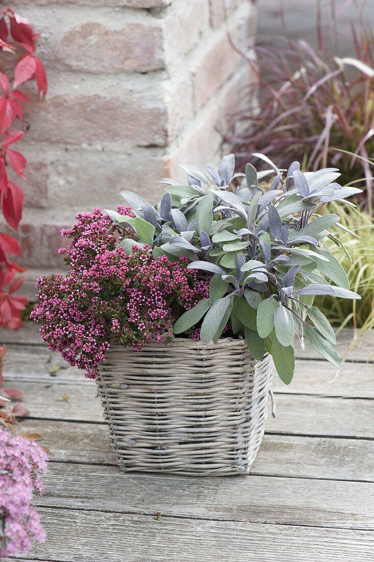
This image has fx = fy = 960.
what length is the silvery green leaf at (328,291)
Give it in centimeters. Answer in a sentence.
The object referred to as the silvery green leaf at (328,291) is roughly 8.4 centimeters long.
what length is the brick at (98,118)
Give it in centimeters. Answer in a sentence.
The object referred to as the brick at (98,118) is roughly 26.2 centimeters long.
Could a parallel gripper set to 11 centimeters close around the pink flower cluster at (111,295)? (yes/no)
No.
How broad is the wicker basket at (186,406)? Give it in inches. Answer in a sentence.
The physical width of the wicker basket at (186,406) comes out to 9.1 inches.
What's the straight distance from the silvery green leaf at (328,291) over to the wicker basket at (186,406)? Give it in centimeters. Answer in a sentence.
The Euclidean distance from the silvery green leaf at (328,291) to the wicker basket at (186,406) measures 26.9 centimeters.
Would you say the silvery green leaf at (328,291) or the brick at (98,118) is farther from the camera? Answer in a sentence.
Of the silvery green leaf at (328,291) and the brick at (98,118), the more remote from the camera is the brick.
